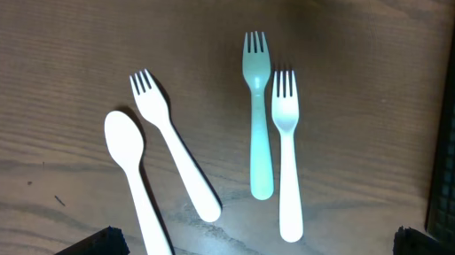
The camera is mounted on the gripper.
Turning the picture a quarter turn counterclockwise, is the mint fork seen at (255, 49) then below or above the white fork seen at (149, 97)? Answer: Above
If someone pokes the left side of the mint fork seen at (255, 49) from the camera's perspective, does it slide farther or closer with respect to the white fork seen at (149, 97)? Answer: Farther
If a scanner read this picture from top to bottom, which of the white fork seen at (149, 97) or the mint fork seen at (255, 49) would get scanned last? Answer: The white fork
